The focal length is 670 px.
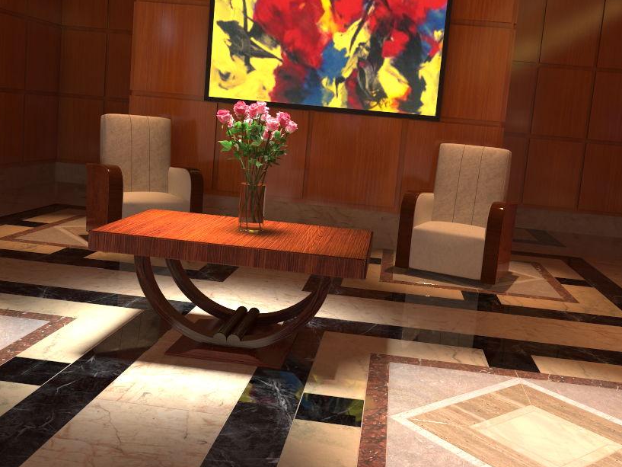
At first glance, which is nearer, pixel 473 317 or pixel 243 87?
pixel 473 317

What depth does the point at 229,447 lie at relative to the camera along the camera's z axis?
7.32 feet

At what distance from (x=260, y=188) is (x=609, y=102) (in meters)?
5.76

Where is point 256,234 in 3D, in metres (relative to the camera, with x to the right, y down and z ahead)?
(-0.24, 0.00, 3.07)

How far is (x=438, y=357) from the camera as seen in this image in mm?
3230

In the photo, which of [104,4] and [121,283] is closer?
[121,283]

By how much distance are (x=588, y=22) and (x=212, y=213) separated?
185 inches

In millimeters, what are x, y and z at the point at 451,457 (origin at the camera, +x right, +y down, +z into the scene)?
(471, 746, 2278)

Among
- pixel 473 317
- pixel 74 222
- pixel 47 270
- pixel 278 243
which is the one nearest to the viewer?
pixel 278 243

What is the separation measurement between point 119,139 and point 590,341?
3.64 meters

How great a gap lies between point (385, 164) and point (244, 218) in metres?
2.80

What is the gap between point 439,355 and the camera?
128 inches

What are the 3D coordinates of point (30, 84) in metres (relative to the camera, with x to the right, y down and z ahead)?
(-3.14, -1.67, 7.56)

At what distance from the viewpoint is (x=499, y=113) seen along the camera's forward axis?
5.50 m

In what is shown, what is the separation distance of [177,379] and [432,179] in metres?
3.46

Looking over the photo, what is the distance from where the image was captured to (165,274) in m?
4.36

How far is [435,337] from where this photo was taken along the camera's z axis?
3.52m

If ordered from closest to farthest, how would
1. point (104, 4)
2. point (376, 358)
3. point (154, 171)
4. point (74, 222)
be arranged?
point (376, 358) → point (154, 171) → point (74, 222) → point (104, 4)

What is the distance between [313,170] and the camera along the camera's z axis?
577 centimetres

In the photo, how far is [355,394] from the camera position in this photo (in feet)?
8.96

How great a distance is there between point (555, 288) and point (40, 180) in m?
6.05

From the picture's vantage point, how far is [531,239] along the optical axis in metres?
7.02

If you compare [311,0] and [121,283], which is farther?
[311,0]
